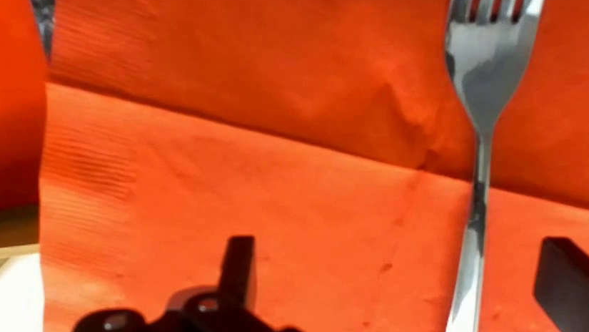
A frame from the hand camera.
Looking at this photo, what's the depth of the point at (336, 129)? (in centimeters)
16.3 centimeters
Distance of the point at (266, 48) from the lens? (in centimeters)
15.8 centimeters
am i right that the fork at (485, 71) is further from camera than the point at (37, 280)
no
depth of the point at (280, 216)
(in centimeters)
17.1 centimeters
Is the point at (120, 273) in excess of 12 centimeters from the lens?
yes
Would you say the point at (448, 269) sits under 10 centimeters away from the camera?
no
